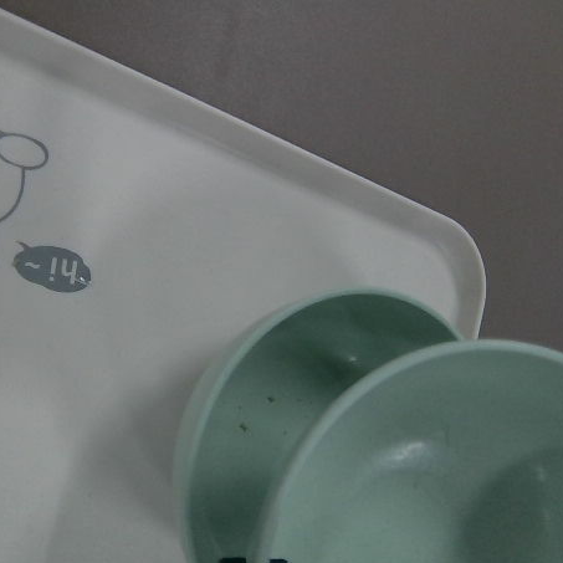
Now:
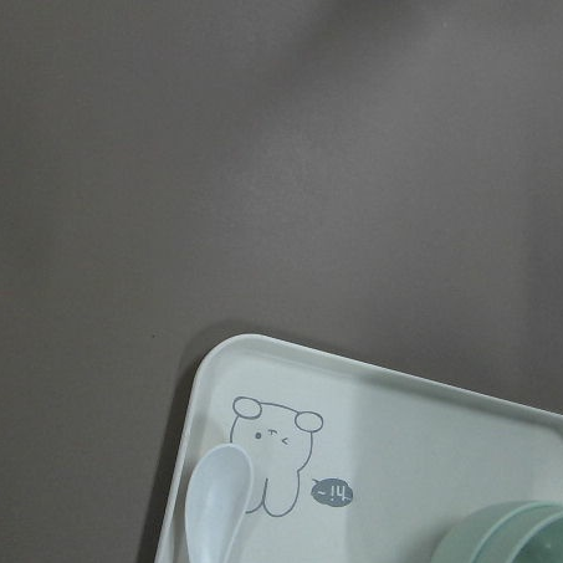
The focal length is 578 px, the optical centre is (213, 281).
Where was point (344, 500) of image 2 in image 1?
[75, 283]
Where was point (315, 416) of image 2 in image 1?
[33, 145]
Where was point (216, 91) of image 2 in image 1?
out of view
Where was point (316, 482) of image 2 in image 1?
[24, 248]
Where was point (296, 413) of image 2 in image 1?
out of view
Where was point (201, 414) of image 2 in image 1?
out of view
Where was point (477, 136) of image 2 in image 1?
out of view
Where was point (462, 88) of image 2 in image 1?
out of view
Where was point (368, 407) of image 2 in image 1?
[134, 149]
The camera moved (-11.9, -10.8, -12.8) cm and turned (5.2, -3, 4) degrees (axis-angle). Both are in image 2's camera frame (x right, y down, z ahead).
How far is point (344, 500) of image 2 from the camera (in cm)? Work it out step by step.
Same point in image 1: (75, 283)
Lens distortion: small
Corrected for the turn = (75, 283) rotated by (-5.2, 3, -4) degrees = (108, 344)
Parallax in x = 108 - 344 = -236 px
Pixels from centre = 108 - 213 = -105 px
Depth = (focal length × move right - pixels from centre × move ahead) / parallax = (578 × (-11.9) - (-105) × (-12.8)) / (-236) = (-6878.2 - 1344) / (-236) = -8222.2 / (-236) = 34.8 cm
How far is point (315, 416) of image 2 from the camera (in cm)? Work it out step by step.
Same point in image 1: (33, 145)
Lens distortion: small
Corrected for the turn = (33, 145) rotated by (-5.2, 3, -4) degrees = (61, 212)
Parallax in x = 61 - 315 = -254 px
Pixels from centre = 61 - 213 = -152 px
Depth = (focal length × move right - pixels from centre × move ahead) / parallax = (578 × (-11.9) - (-152) × (-12.8)) / (-254) = (-6878.2 - 1945.6) / (-254) = -8823.8 / (-254) = 34.7 cm
